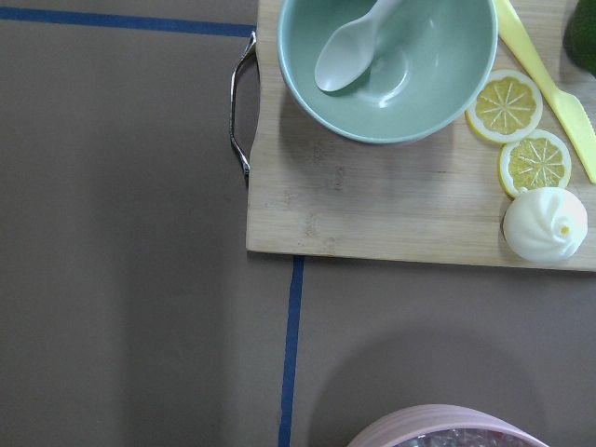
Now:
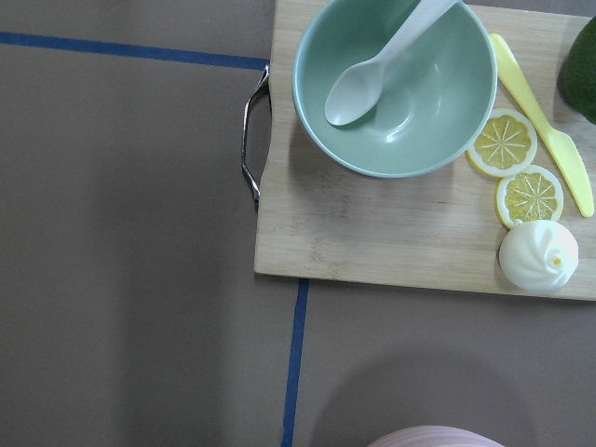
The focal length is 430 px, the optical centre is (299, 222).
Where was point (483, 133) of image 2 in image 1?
[485, 96]
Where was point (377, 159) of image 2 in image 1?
[371, 125]
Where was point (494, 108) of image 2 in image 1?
[496, 68]
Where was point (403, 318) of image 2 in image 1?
[403, 294]
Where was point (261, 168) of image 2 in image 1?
[250, 141]
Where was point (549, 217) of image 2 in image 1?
[556, 184]
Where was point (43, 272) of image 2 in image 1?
[28, 255]
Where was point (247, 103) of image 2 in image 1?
[233, 73]
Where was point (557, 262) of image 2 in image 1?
[564, 230]
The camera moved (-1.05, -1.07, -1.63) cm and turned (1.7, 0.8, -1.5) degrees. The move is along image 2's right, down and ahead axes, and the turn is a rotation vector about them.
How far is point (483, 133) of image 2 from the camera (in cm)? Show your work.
Match in image 1: (485, 96)
Lens distortion: small
With the camera's turn undone = (485, 96) rotated by (-1.7, -0.8, 1.5) degrees = (479, 115)
Disparity in y = 115 - 133 = -18 px
Pixels from centre = 115 - 222 = -107 px
Depth = (focal length * move down - pixels from centre * move ahead) / disparity = (430 * (-1.07) - (-107) * (-1.63)) / (-18) = (-460.1 - 174.41) / (-18) = -634.51 / (-18) = 35.3 cm
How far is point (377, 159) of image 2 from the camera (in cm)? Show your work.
Match in image 1: (371, 125)
Lens distortion: small
With the camera's turn undone = (371, 125) rotated by (-1.7, -0.8, 1.5) degrees = (367, 140)
Disparity in y = 140 - 159 = -19 px
Pixels from centre = 140 - 222 = -82 px
Depth = (focal length * move down - pixels from centre * move ahead) / disparity = (430 * (-1.07) - (-82) * (-1.63)) / (-19) = (-460.1 - 133.66) / (-19) = -593.76 / (-19) = 31.3 cm
